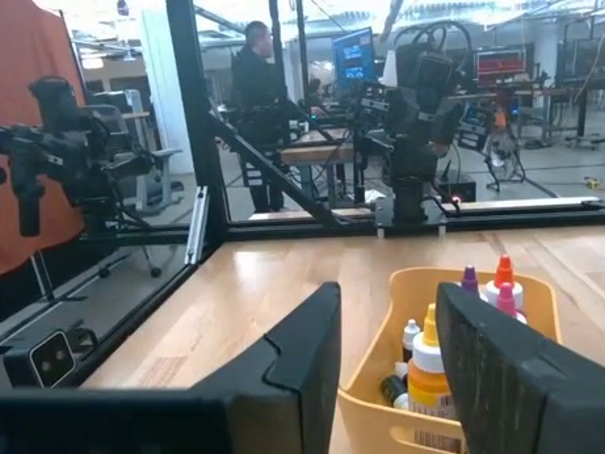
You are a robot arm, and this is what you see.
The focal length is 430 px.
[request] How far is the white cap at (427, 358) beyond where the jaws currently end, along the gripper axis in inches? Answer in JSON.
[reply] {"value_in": 4.8}
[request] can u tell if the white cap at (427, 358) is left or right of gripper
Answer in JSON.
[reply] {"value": "right"}
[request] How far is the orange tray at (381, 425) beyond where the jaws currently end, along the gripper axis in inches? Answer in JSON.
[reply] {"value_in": 3.7}
